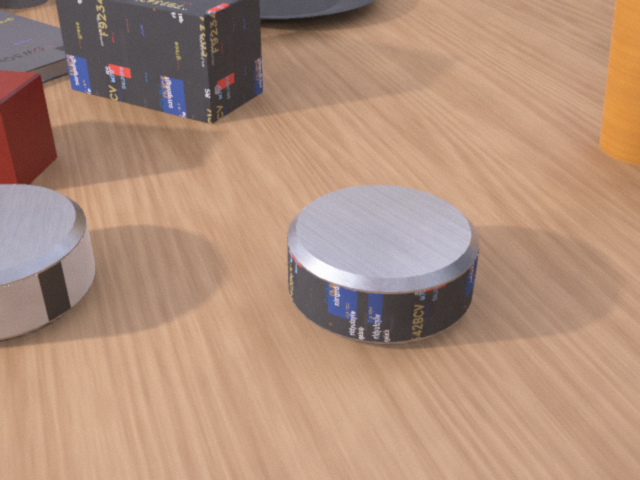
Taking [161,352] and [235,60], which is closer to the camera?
[161,352]

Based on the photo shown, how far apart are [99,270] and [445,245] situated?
0.546 ft

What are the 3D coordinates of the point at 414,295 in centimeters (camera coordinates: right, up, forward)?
(3.8, -2.2, 31.0)

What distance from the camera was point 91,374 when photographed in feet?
1.025

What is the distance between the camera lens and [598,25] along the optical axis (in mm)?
694

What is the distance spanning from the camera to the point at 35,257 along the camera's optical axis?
0.321 meters

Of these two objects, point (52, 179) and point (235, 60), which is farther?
point (235, 60)

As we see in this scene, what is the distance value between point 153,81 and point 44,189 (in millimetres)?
174

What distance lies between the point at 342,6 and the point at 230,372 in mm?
475

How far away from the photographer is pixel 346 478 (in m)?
0.269

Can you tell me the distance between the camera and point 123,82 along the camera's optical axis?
53.5 cm

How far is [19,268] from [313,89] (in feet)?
0.992

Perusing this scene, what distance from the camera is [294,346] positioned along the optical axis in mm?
327

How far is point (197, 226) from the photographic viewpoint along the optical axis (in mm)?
407

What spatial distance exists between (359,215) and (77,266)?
0.416 feet

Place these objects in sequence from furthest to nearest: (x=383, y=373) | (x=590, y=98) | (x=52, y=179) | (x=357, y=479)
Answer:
1. (x=590, y=98)
2. (x=52, y=179)
3. (x=383, y=373)
4. (x=357, y=479)

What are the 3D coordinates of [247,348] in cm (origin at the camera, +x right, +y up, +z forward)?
(-3.1, -4.6, 32.6)

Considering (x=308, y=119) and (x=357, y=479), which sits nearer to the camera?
(x=357, y=479)

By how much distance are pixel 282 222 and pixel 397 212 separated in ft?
0.266

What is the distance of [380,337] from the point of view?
0.321 m

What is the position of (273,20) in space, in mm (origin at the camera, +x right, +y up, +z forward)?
(-41, 196, 689)

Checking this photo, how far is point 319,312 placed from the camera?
1.072 ft

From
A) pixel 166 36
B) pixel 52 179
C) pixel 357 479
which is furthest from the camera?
pixel 166 36
